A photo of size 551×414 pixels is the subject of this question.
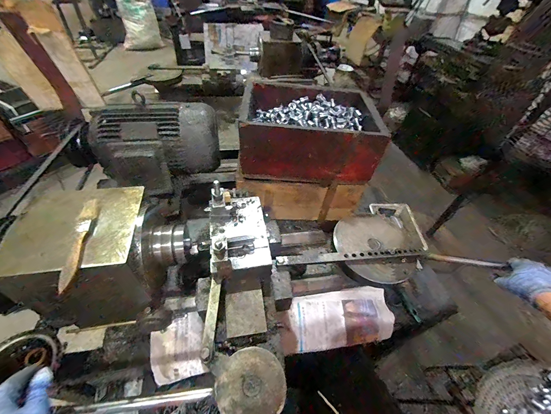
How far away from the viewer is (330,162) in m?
0.63

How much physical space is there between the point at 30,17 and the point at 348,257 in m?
0.92

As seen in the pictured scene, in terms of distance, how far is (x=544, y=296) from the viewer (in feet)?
1.51

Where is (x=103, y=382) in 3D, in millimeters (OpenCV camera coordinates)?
(-356, 363, 521)

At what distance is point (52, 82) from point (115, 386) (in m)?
0.82

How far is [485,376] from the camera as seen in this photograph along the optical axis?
1.999ft

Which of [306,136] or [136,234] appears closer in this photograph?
[136,234]

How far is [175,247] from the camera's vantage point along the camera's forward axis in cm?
43.3

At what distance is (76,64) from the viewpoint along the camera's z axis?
69.9 centimetres

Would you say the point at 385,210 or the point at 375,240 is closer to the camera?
the point at 375,240

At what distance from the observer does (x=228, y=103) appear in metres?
1.22

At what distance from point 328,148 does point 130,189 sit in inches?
16.84

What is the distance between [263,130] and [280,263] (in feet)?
0.97

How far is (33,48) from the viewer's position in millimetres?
646

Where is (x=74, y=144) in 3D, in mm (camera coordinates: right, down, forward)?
(-528, -163, 662)

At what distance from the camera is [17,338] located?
479 millimetres

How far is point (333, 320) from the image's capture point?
58.3cm

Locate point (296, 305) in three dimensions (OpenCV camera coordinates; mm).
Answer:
(50, 229, 585)

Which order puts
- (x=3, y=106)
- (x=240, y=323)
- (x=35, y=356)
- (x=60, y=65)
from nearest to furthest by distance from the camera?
(x=240, y=323) → (x=35, y=356) → (x=60, y=65) → (x=3, y=106)

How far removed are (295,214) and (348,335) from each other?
0.35 m

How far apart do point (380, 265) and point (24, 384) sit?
594 millimetres

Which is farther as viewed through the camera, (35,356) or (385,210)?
(385,210)

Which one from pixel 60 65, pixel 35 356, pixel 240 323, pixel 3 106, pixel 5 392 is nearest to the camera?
pixel 5 392
